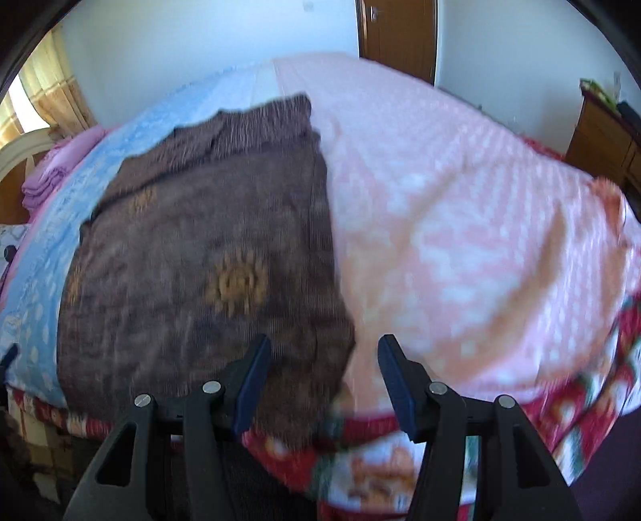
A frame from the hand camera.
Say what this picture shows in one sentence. A brown knitted garment or cloth lies spread out on a bed beside a pink and peach patterned cover, with two black gripper jaws in the foreground.
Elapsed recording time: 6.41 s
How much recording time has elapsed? The elapsed recording time is 6.41 s.
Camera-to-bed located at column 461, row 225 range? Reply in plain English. The depth is 173 mm.
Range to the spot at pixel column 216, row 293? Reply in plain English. About 185 mm.
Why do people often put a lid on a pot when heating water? A lid keeps heat and steam in, so the water boils faster.
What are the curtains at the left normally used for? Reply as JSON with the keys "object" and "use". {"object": "curtains", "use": "covering a window to block light and give privacy"}
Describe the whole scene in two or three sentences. A bed in a pale-walled room is covered with light blue, pink and colourful patterned fabrics, and a dark brown textile is laid out on the left part of it. A brown door stands in the background, with wooden furniture on the right and yellowish curtains by a window on the left. Black gripper parts reach in from the bottom of the view.
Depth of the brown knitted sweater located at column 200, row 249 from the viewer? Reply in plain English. It's 207 mm away.
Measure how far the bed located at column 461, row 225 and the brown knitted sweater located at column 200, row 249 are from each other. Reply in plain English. About 227 mm, straight-line.
